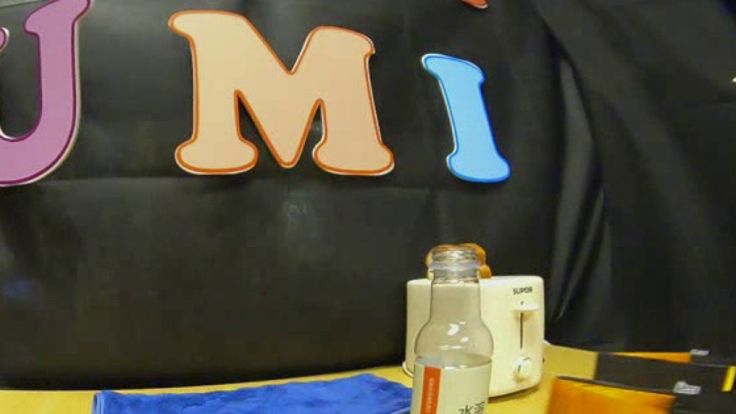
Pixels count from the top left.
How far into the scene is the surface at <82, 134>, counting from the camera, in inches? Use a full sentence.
The camera sees the surface at <82, 134> at a depth of 18.4 inches.
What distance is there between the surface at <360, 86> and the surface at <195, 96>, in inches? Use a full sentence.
The straight-line distance between the surface at <360, 86> and the surface at <195, 96> is 10.9 inches.
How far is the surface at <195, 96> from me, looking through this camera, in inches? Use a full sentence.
Measured from the camera, the surface at <195, 96> is 21.4 inches away.
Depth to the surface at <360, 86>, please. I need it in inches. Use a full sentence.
The distance from the camera to the surface at <360, 86> is 27.3 inches.
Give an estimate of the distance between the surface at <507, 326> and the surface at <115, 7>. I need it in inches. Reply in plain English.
Straight-line distance, the surface at <507, 326> to the surface at <115, 7>: 29.8 inches.
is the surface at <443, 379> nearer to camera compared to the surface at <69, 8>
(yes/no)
Yes.
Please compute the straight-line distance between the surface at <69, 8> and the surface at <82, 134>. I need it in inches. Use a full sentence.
The real-world distance between the surface at <69, 8> and the surface at <82, 134> is approximately 8.3 inches.
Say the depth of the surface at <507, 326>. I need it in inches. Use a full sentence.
In this image, the depth of the surface at <507, 326> is roughly 18.3 inches.
